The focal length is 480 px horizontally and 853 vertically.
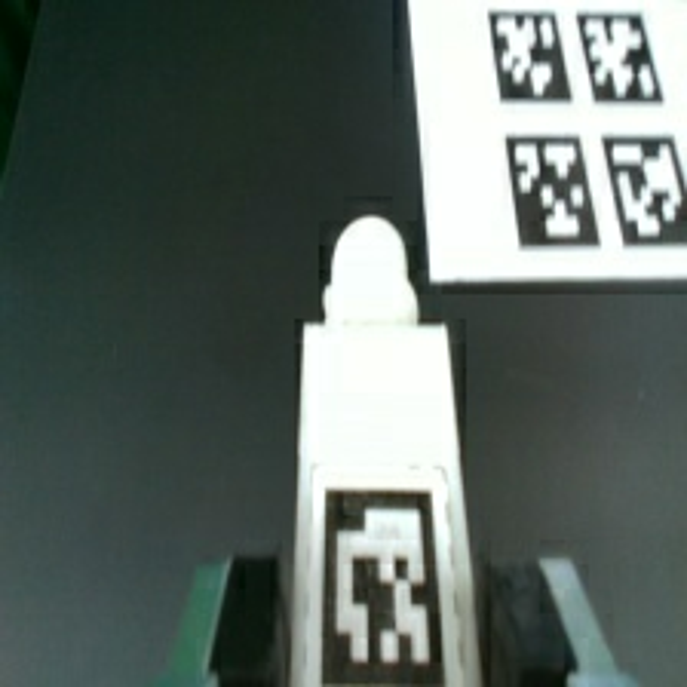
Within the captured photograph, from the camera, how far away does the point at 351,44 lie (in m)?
0.32

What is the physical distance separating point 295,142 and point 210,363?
0.10m

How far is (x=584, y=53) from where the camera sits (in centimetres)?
32.4

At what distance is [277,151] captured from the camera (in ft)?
0.96

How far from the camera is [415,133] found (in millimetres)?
302

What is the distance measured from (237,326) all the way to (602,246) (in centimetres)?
21.0

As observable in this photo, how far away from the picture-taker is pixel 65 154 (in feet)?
0.95

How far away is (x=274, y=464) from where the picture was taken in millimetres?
241

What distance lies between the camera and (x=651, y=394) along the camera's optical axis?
25.8 cm

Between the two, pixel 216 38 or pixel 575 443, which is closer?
pixel 575 443

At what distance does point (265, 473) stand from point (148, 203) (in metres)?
0.12

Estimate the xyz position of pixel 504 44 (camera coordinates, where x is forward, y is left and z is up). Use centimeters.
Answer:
(32.5, -10.4, 11.0)

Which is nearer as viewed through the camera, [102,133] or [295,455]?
[295,455]

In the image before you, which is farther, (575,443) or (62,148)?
(62,148)

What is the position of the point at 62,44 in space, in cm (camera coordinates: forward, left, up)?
(31.3, 18.4, 10.7)

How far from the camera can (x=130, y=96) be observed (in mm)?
302

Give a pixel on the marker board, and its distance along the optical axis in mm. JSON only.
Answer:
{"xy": [553, 139], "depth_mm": 303}

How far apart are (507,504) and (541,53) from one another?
0.593 feet
